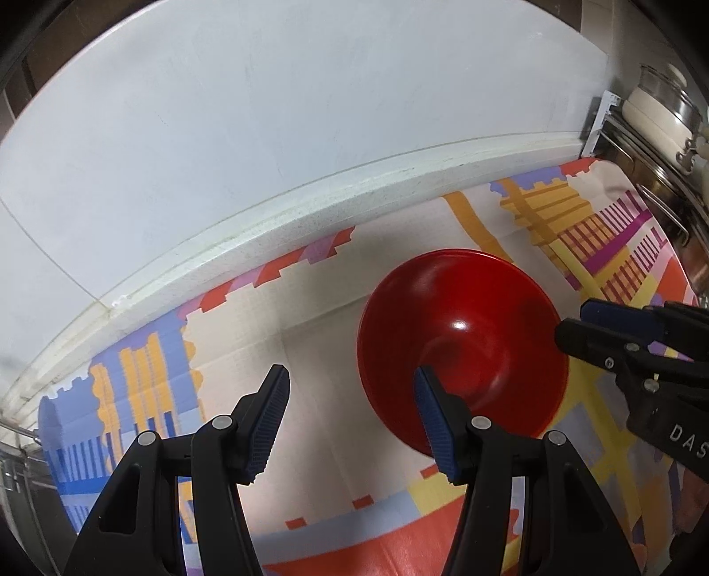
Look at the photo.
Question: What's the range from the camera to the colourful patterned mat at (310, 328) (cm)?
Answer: ~20.6 centimetres

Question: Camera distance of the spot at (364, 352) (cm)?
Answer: ~13.5 centimetres

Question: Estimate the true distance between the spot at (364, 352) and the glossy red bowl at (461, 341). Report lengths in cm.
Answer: ~7.9 centimetres

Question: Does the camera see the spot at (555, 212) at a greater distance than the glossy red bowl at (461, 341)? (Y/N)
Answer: Y

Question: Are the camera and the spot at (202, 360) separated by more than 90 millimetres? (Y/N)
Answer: Y

